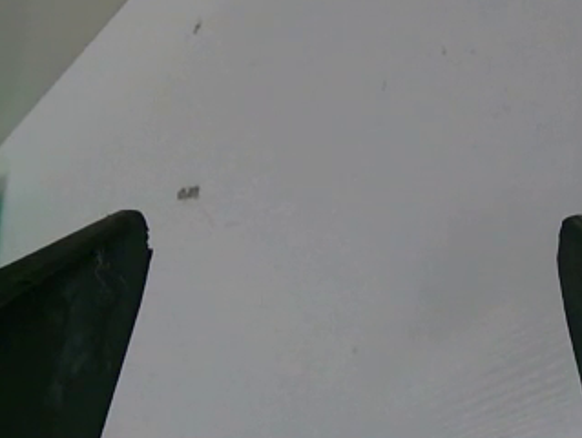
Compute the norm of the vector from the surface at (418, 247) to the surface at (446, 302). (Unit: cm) 3.7
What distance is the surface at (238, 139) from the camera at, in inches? 21.5
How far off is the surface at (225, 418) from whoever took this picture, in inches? 18.5
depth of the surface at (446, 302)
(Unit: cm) 36.2
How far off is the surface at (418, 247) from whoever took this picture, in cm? 38.5
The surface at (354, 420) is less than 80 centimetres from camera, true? Yep.
